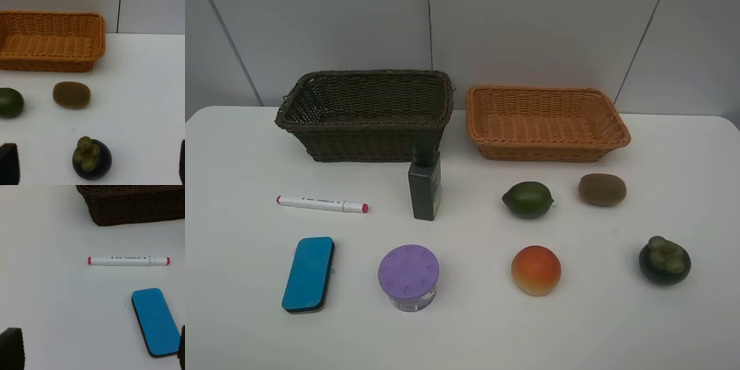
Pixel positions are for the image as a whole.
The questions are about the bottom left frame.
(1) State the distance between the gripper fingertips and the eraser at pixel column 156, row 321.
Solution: 27 cm.
